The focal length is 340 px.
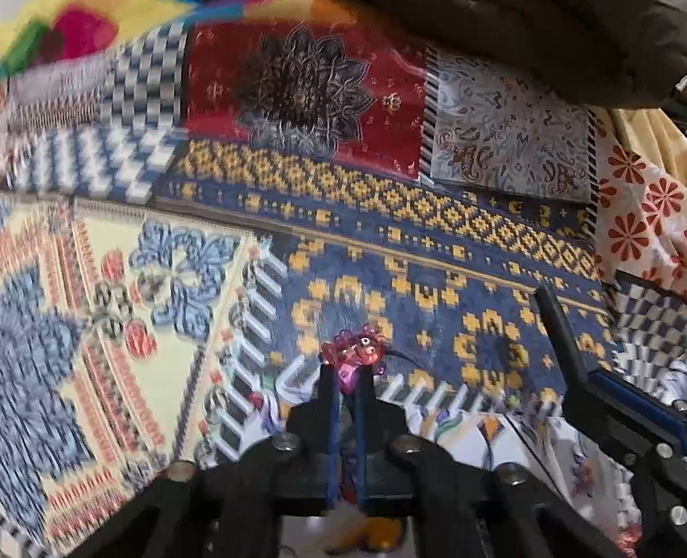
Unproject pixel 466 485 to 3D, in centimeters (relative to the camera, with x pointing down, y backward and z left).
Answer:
(4.6, -6.2, -2.8)

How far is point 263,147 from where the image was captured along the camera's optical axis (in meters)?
0.176

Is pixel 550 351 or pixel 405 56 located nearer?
pixel 550 351

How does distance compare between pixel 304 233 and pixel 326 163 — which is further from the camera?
pixel 326 163

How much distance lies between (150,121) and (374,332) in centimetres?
26.8

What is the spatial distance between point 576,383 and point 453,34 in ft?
0.797

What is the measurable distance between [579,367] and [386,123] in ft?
0.679

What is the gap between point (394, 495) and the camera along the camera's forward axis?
0.063m

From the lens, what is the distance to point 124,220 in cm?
14.1

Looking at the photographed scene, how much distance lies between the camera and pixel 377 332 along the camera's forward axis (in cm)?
13.7

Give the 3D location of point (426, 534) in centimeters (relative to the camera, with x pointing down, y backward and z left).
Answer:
(4.8, -4.9, -1.5)

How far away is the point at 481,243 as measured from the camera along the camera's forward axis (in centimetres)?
17.3

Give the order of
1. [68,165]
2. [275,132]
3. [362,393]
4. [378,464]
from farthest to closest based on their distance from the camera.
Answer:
[275,132] > [68,165] > [362,393] > [378,464]

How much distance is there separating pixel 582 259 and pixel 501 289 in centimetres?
8.8

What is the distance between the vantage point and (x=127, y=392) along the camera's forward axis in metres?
0.106

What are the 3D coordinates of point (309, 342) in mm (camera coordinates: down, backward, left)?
(24, -130, 13)

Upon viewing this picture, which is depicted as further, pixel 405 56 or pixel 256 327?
pixel 405 56

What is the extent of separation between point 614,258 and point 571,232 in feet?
0.153

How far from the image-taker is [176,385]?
11.2 cm

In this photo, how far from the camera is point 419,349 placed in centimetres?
13.7

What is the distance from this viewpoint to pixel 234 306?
0.131 m

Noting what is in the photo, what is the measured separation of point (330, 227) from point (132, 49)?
0.270 m

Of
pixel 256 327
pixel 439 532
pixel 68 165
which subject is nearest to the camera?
pixel 439 532
